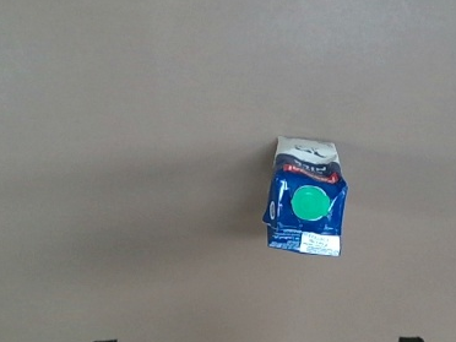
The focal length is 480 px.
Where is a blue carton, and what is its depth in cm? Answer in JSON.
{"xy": [304, 213], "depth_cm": 43.7}
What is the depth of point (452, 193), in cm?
65.3
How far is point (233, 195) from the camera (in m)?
0.64
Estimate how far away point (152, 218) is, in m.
0.65
